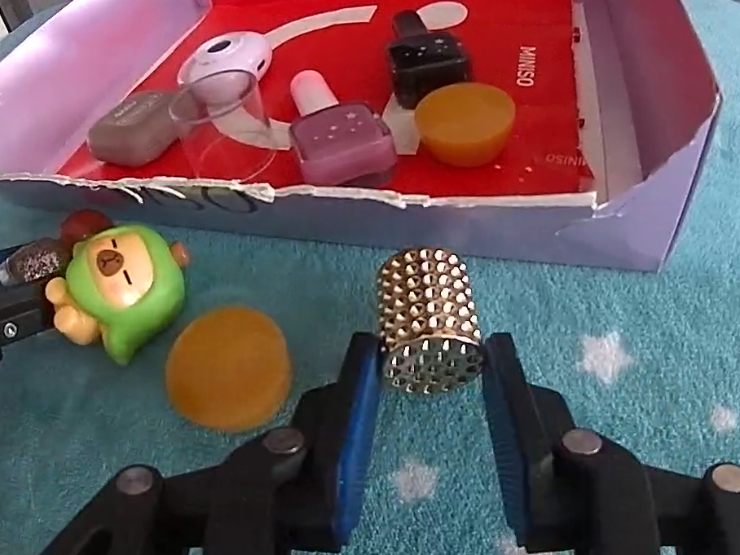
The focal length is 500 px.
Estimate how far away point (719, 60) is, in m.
0.224
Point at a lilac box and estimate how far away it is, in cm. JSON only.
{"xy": [647, 88], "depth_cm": 17.5}
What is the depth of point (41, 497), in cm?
10.7
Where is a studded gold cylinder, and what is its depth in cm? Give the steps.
Pixel: (425, 294)
Endpoints: (422, 248), (435, 392)
Size in pixels = √((435 - 422)² + (392 - 248)²) = 145 px
Physical size ≈ 3.7 cm
Distance from the camera = focal length × physical size / size in pixels = 500 × 3.7 / 145 = 12.8 cm
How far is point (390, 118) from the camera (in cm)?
20.8
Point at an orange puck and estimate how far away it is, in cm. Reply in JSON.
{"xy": [226, 367], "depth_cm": 12.1}
